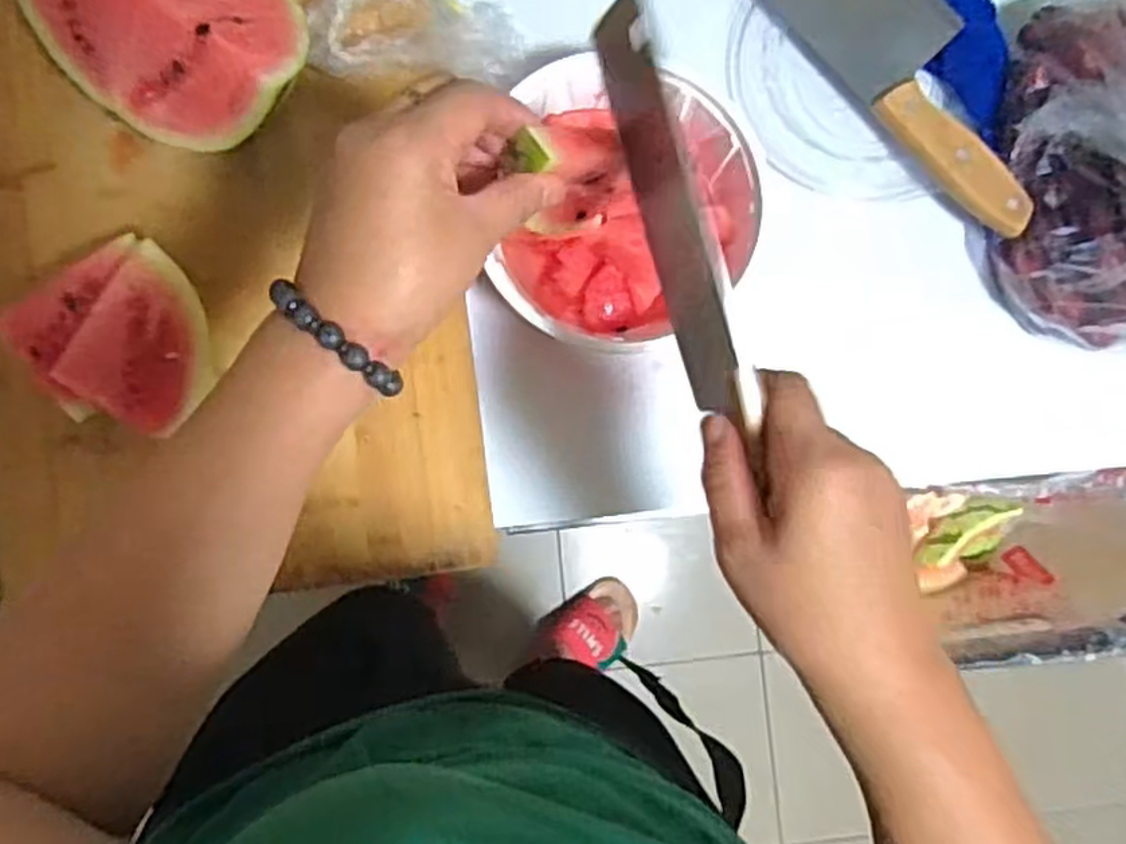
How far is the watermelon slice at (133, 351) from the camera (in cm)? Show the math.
Endpoints: (168, 257), (68, 407)
Real size ≈ 10.4 cm
Apparent size = √((168 - 68)² + (407 - 257)²) = 180 px
Focal length ≈ 860 px
Depth = focal length × real size / apparent size = 860 × 10.4 / 180 = 49.7 cm
